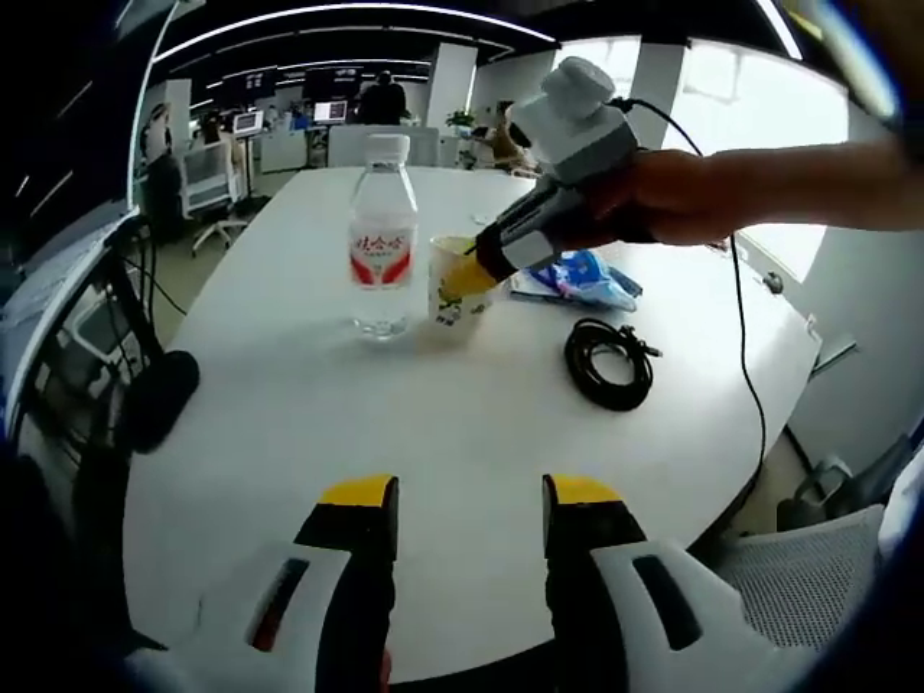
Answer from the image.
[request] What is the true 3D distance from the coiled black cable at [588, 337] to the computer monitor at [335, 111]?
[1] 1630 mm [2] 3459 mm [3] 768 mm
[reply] [2] 3459 mm
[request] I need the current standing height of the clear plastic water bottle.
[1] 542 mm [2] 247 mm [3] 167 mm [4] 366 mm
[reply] [3] 167 mm
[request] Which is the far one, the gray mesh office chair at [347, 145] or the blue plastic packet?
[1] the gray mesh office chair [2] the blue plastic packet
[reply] [1] the gray mesh office chair
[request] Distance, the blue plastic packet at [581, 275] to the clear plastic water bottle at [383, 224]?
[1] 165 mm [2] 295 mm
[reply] [2] 295 mm
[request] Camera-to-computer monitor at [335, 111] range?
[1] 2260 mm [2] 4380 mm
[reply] [1] 2260 mm
